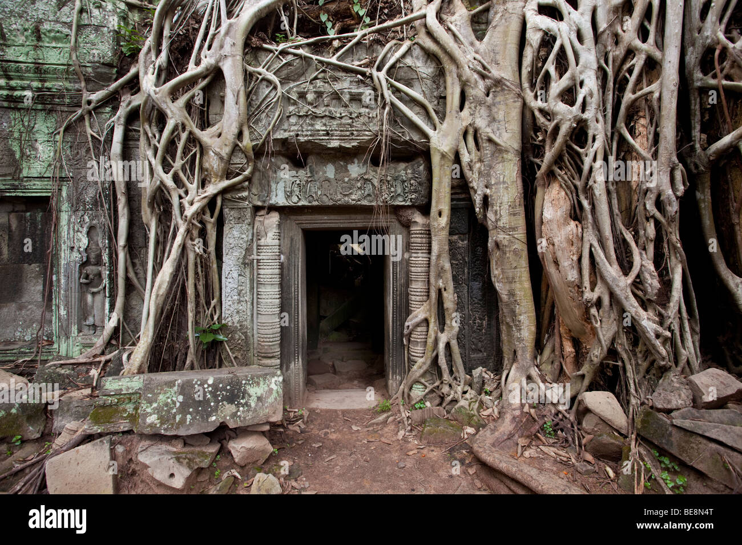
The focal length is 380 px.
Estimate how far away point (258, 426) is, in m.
2.947
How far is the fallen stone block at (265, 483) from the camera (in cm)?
268.9
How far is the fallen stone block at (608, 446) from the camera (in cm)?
287.5
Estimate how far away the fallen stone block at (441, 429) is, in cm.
339.8
